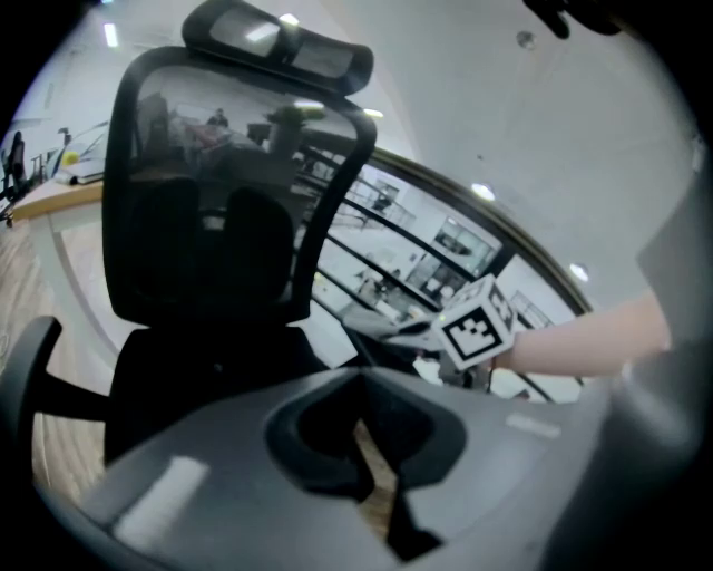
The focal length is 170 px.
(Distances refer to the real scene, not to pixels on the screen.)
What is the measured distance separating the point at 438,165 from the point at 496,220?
189.13 inches

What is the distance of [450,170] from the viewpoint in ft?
12.40

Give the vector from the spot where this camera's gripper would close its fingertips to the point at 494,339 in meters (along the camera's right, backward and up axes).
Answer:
(0.129, -0.027, -0.001)

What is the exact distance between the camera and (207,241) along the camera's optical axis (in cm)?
23.2

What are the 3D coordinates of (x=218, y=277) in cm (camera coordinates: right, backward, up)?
(-27.0, -27.0, 1.7)

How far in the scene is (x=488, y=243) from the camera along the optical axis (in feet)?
15.66

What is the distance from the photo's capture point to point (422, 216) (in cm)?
547.7

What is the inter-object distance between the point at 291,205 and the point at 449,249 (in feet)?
19.13

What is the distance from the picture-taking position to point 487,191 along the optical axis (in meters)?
2.76

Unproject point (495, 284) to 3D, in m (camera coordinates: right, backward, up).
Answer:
(0.162, -0.166, 0.001)

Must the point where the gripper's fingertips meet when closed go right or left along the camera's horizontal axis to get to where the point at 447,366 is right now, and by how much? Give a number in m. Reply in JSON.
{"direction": "right", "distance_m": 0.102}

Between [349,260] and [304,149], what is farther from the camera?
[349,260]

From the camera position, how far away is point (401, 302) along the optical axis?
201.83 inches

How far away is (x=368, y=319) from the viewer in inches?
11.88

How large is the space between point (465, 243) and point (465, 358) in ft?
19.95

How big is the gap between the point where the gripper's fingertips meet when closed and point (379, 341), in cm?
18.5

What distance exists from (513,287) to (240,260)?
6.48 m

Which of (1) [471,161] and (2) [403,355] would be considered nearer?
(2) [403,355]

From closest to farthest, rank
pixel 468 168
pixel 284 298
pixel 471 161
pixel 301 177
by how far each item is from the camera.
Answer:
pixel 301 177 < pixel 284 298 < pixel 471 161 < pixel 468 168

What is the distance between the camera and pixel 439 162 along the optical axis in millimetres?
3539

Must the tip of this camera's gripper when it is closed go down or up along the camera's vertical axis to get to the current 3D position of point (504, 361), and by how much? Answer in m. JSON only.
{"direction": "down", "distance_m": 0.044}

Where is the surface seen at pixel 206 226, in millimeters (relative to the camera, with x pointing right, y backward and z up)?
(-261, -221, 102)

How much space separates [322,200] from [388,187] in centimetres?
516.4

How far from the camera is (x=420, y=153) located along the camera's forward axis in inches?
118.88

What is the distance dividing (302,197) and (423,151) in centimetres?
417.8

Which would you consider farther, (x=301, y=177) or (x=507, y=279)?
(x=507, y=279)

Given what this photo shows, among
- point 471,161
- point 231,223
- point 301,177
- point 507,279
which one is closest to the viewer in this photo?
point 231,223
